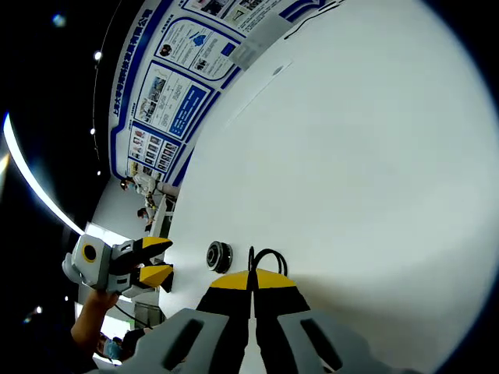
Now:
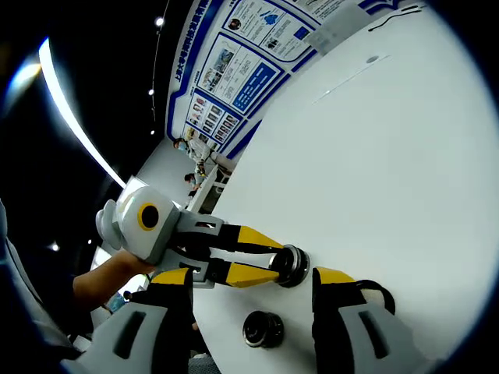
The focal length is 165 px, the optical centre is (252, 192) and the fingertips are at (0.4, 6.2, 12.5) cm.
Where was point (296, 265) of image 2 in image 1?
[220, 255]
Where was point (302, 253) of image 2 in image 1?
[224, 245]
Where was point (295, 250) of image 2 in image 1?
[218, 244]
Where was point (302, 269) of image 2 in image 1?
[226, 256]
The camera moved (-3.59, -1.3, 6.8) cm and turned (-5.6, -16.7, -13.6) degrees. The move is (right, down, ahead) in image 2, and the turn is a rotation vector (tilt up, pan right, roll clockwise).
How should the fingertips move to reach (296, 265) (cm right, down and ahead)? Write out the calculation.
Match in image 1: (220, 255)
Lens distortion: too large to triangulate
Estimated depth ≈ 13.3 cm
Right of the camera ≈ 3.9 cm
Down from the camera ≈ 6.5 cm
Offset = (right, down, depth) - fingertips = (3.9, 6.5, 13.3) - (0.4, 6.2, 12.5) = (3.5, 0.3, 0.8) cm
Would closing now pinch that exact spot? maybe
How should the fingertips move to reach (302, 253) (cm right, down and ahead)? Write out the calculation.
Match in image 1: (224, 245)
Lens distortion: too large to triangulate
Estimated depth ≈ 14.2 cm
Right of the camera ≈ 4.6 cm
Down from the camera ≈ 5.7 cm
Offset = (right, down, depth) - fingertips = (4.6, 5.7, 14.2) - (0.4, 6.2, 12.5) = (4.2, -0.5, 1.7) cm
Would closing now pinch that exact spot? no
